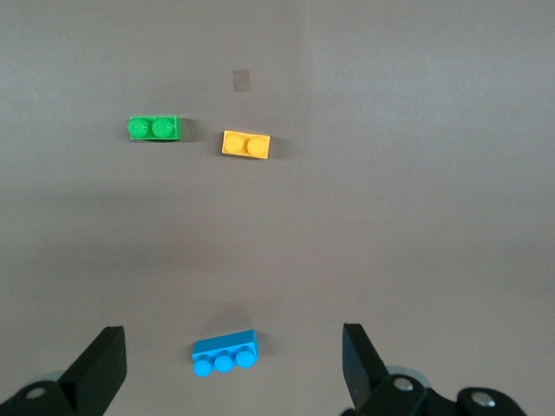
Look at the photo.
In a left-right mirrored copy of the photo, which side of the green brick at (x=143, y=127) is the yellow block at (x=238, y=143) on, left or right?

Left

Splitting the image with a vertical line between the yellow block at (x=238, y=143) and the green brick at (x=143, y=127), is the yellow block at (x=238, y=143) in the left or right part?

Right

